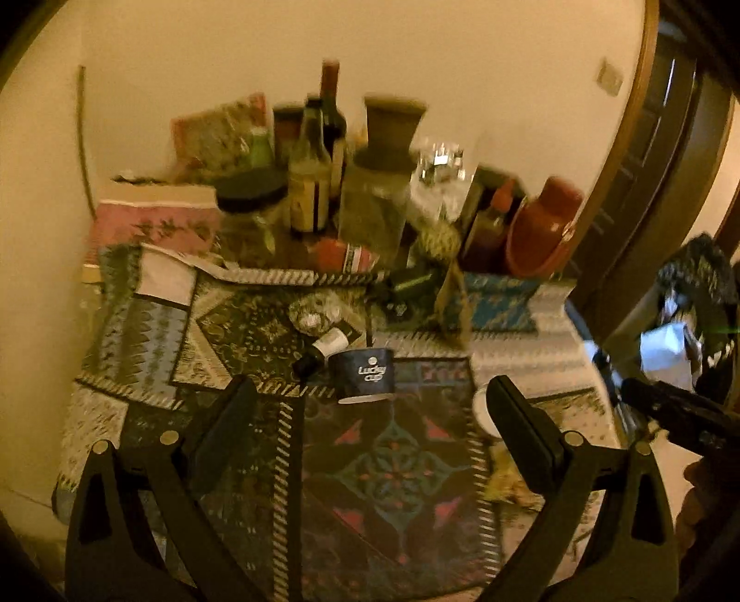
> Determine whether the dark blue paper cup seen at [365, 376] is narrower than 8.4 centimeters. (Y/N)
Y.
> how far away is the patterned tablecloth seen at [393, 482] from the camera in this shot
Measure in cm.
Roughly 23.2 centimeters.
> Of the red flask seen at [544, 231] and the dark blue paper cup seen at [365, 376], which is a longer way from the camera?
My answer is the red flask.
